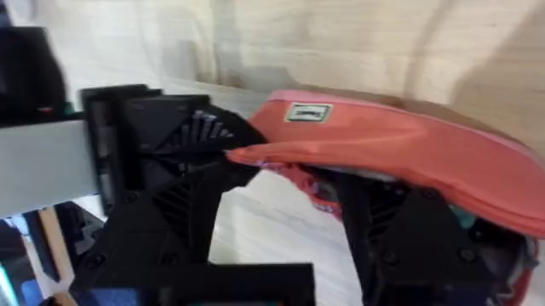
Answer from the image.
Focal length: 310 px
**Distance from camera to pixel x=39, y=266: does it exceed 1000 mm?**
yes

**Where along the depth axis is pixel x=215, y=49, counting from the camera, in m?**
The camera is 0.344 m from pixel x=215, y=49.

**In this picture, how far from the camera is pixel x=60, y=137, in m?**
Close to 0.212 m.

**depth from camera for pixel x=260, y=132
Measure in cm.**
About 24.2 cm.

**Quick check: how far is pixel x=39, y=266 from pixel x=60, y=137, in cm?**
That's roughly 196.8 cm.

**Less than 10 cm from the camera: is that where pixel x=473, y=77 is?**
no

